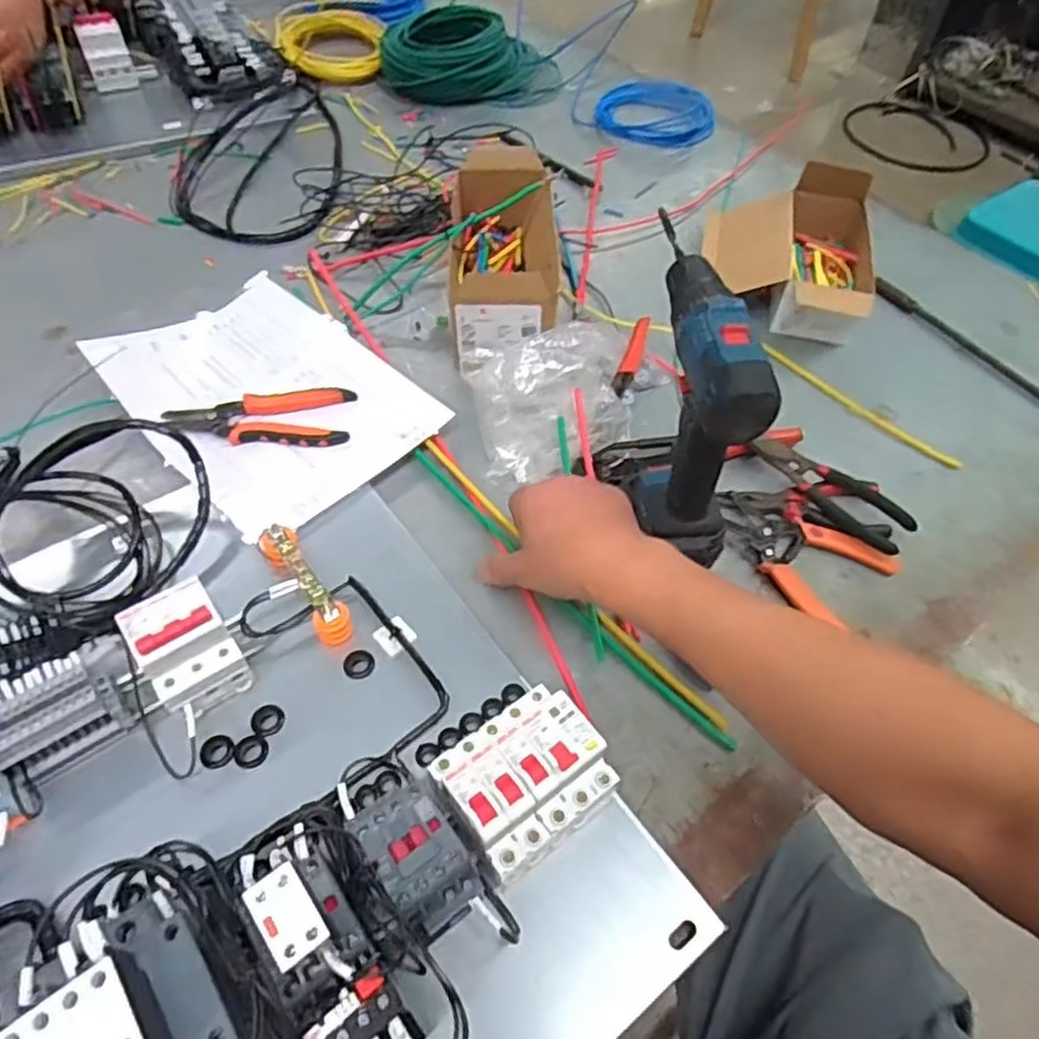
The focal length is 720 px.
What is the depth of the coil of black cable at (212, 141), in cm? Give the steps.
Edges: (174, 173), (343, 172)
Actual span ≈ 21.7 cm
Apparent span = √((343 − 174)² + (173 − 172)²) = 169 px
Distance from the camera = focal length × actual span / apparent span = 720 × 21.7 / 169 = 92.4 cm
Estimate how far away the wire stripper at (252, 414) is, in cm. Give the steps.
Edges: (161, 417), (357, 399)
Actual span ≈ 18.1 cm
Apparent span = √((357 − 161)² + (417 − 399)²) = 197 px
Distance from the camera = focal length × actual span / apparent span = 720 × 18.1 / 197 = 66.2 cm
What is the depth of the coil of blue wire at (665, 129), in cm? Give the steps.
Edges: (595, 106), (715, 127)
Actual span ≈ 17.9 cm
Apparent span = √((715 − 595)² + (127 − 106)²) = 122 px
Distance from the camera = focal length × actual span / apparent span = 720 × 17.9 / 122 = 105.6 cm
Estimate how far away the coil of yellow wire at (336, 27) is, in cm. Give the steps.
Edges: (274, 36), (383, 36)
Actual span ≈ 16.7 cm
Apparent span = 383 − 274 = 109 px
Distance from the camera = focal length × actual span / apparent span = 720 × 16.7 / 109 = 110.3 cm
